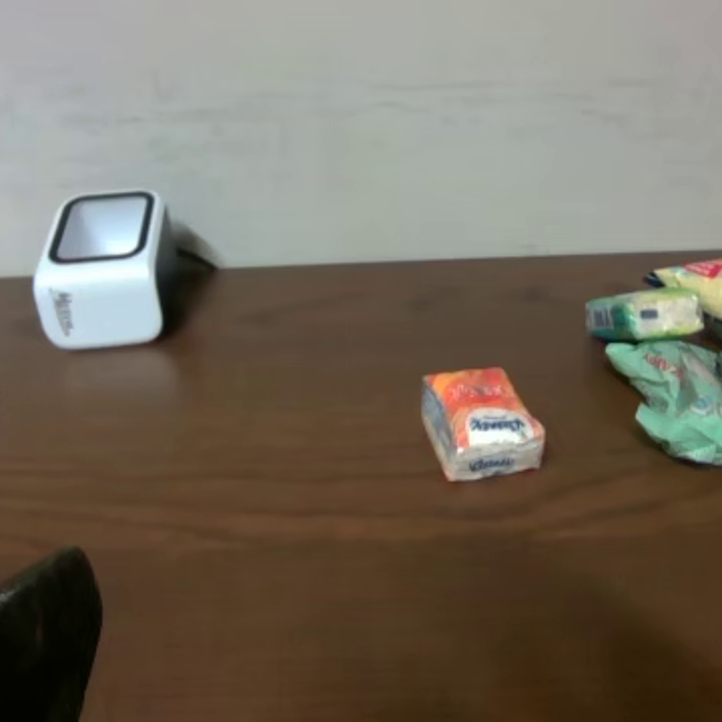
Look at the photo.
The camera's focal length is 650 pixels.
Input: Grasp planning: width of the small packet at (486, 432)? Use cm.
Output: 5.8 cm
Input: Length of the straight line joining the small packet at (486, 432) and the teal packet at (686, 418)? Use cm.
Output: 11.5 cm
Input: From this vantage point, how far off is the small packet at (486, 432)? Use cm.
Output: 35.2 cm
